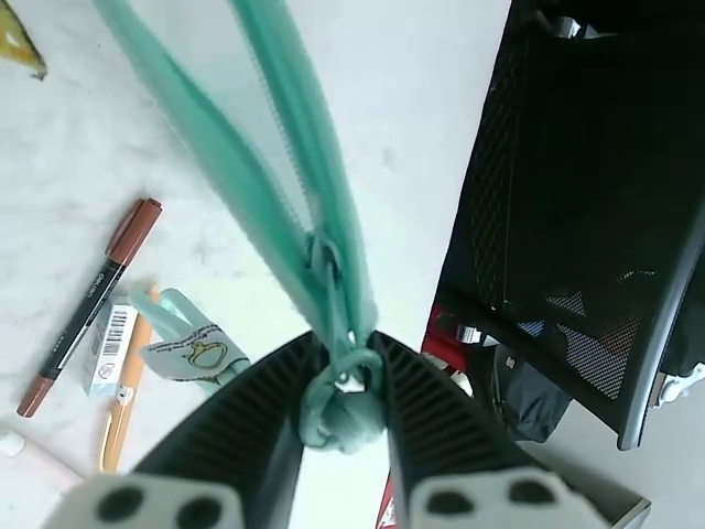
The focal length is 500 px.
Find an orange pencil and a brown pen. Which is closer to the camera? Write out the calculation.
Orange pencil: pixel (120, 408), depth ≈ 31.9 cm
Brown pen: pixel (94, 293), depth ≈ 28.4 cm
Depths: 28.4 < 31.9
Closer to the camera: brown pen
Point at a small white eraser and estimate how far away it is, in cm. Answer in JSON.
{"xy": [111, 348], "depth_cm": 29.4}
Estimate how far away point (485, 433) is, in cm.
9.6
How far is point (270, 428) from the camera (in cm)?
9.8
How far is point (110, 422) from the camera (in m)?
0.32
